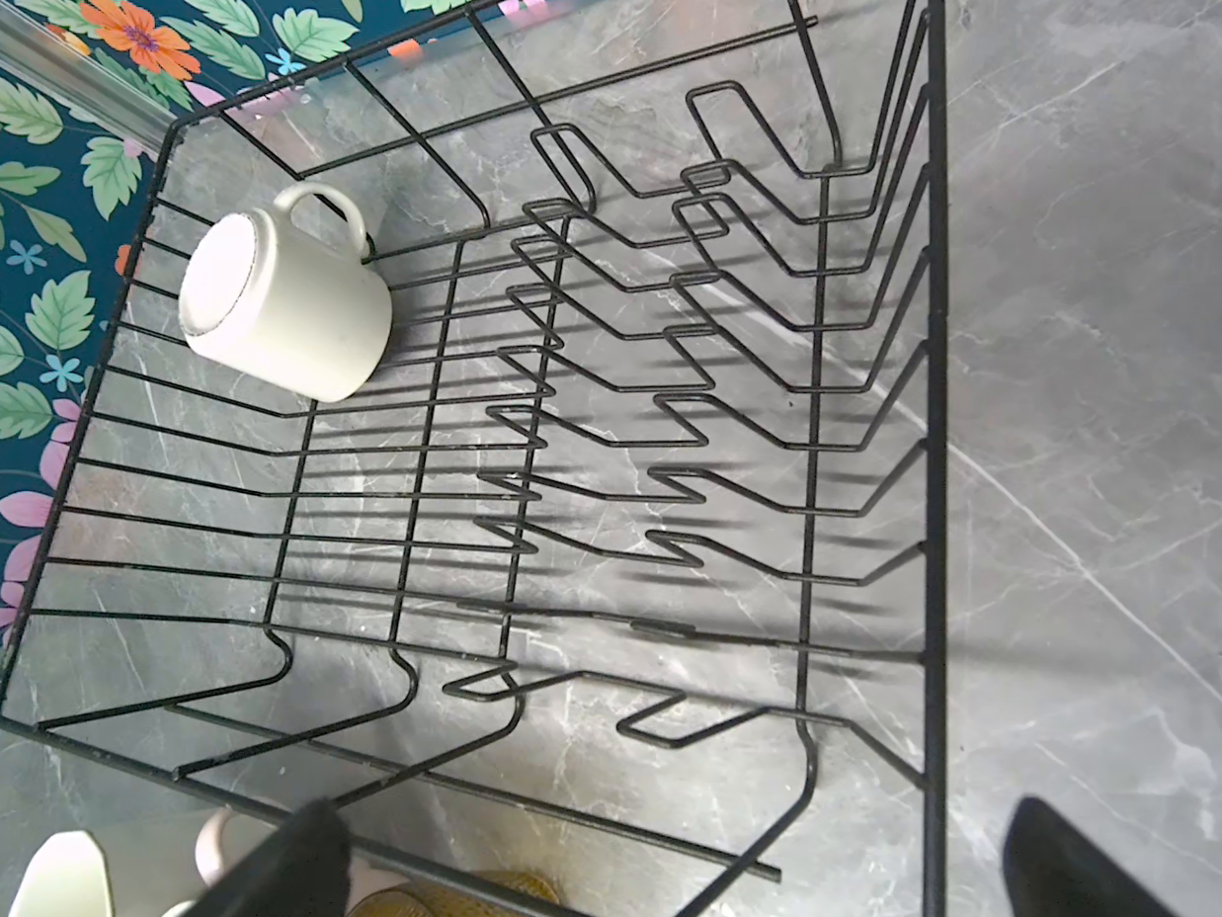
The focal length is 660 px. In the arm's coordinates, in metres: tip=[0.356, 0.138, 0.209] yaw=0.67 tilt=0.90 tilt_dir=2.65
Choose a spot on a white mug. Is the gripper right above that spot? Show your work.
White mug: at (285, 310)
Going straight down, the gripper lands at: (881, 761)
Offset right in the image ≈ -0.273 m
Offset up in the image ≈ 0.203 m
Image right, in the arm's axes = (cos(yaw), sin(yaw)) = (cos(0.67), sin(0.67)) = (0.784, 0.621)
Image up, in the arm's axes = (-sin(yaw), cos(yaw)) = (-0.621, 0.784)
Move = offset right * image right + offset up * image up = -0.273 * (0.784, 0.621) + 0.203 * (-0.621, 0.784) = (-0.340, -0.010) m
Target = tip + move = (0.356, 0.138) + (-0.340, -0.010) = (0.016, 0.128) m
Length of the move = sqrt((-0.340)^2 + (-0.010)^2) = 0.340 m
Lined up (within 0.02 m)? 0.340 >= 0.02, so no
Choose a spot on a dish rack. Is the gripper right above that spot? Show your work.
Dish rack: at (541, 599)
Going straight down, the gripper lands at: (881, 761)
Offset right in the image ≈ -0.162 m
Offset up in the image ≈ 0.067 m
Image right, in the arm's axes = (cos(yaw), sin(yaw)) = (cos(0.67), sin(0.67)) = (0.784, 0.621)
Image up, in the arm's axes = (-sin(yaw), cos(yaw)) = (-0.621, 0.784)
Move = offset right * image right + offset up * image up = -0.162 * (0.784, 0.621) + 0.067 * (-0.621, 0.784) = (-0.169, -0.048) m
Target = tip + move = (0.356, 0.138) + (-0.169, -0.048) = (0.187, 0.090) m
Length of the move = sqrt((-0.169)^2 + (-0.048)^2) = 0.176 m
Lined up (within 0.02 m)? 0.176 >= 0.02, so no
